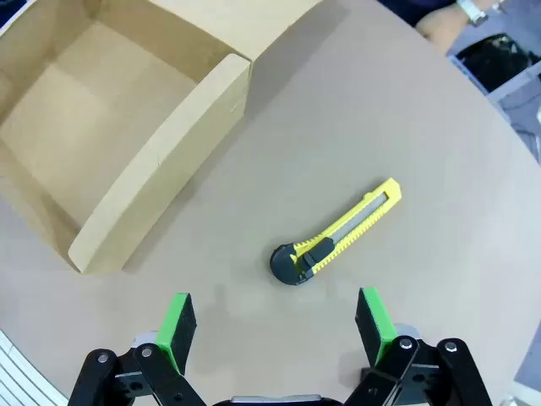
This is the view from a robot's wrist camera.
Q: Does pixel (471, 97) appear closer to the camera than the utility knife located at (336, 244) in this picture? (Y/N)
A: N
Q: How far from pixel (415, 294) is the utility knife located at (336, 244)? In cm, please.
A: A string stretched from the utility knife located at (336, 244) to pixel (415, 294) would measure 10.5 cm.
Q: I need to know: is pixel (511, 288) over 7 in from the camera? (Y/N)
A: Y
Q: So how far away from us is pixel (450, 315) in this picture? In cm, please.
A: The distance between the lens and pixel (450, 315) is 28.3 cm.
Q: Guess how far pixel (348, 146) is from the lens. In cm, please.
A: The camera is separated from pixel (348, 146) by 29.2 cm.
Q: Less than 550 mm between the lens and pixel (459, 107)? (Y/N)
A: Y
